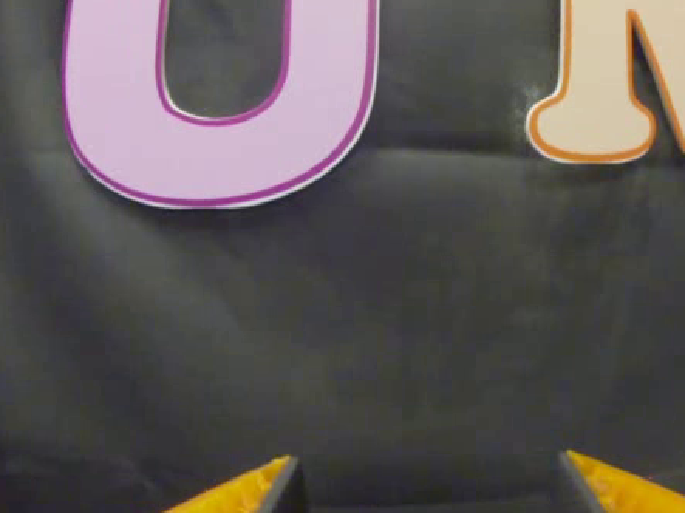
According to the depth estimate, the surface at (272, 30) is 30.1 centimeters from the camera.
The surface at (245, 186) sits 31.4 centimeters from the camera.
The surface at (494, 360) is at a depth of 35.4 centimeters.
